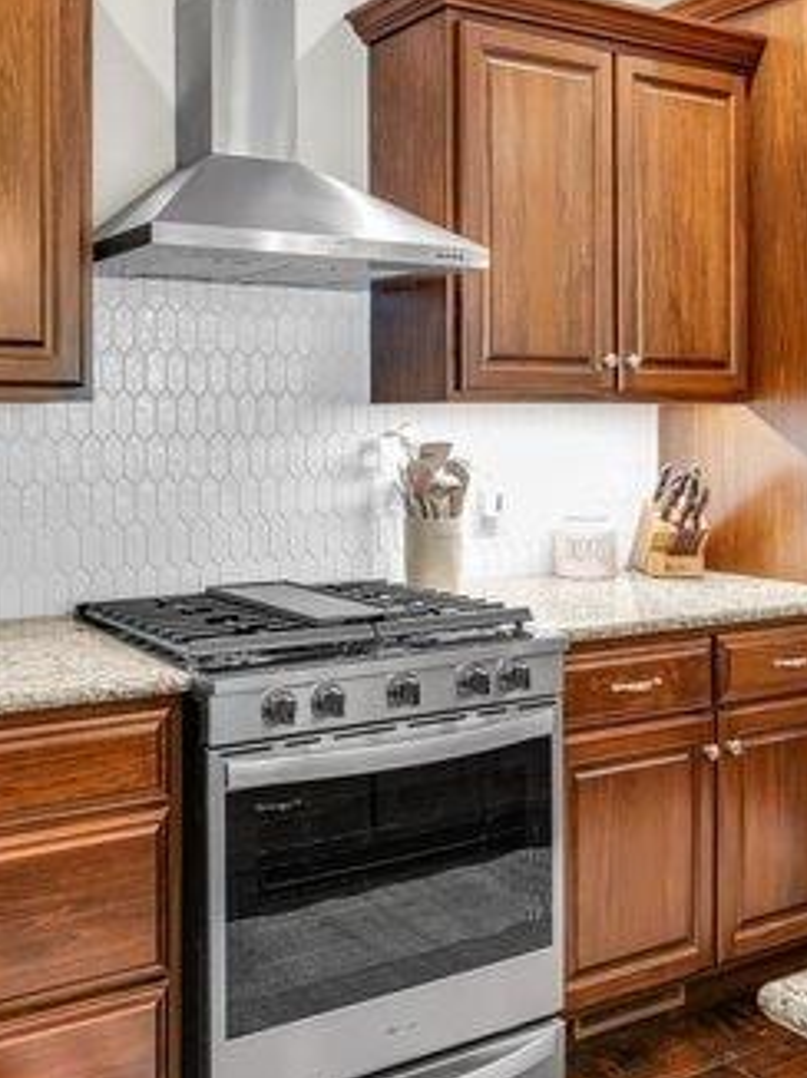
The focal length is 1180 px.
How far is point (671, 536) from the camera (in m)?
3.330
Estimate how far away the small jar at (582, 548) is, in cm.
330.1
